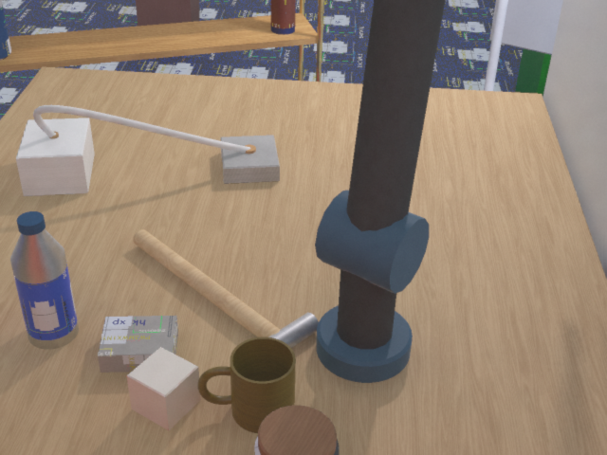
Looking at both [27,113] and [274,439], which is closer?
[274,439]

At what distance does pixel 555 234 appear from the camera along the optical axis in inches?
49.35

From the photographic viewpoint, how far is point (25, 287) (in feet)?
3.20

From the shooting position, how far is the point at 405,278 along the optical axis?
0.93m

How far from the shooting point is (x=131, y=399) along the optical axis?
3.087 ft

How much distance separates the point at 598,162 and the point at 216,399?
0.70 metres

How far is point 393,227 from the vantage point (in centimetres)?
89.2

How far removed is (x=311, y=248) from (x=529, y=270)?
1.024 ft

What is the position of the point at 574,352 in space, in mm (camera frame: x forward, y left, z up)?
(1047, -341, -157)

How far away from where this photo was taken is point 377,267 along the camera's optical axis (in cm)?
89.4

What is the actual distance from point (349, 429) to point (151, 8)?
11.148ft

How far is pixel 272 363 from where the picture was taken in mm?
959

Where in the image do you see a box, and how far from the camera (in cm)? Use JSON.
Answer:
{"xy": [135, 340], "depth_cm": 100.4}

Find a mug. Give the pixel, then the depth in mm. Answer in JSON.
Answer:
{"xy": [255, 367], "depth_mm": 963}

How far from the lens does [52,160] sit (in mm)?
1273

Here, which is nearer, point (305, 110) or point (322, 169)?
point (322, 169)

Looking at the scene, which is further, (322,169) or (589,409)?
(322,169)

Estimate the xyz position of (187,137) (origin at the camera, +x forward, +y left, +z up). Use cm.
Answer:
(130.6, 18.2, 14.1)

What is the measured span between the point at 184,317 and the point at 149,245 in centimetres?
14.0
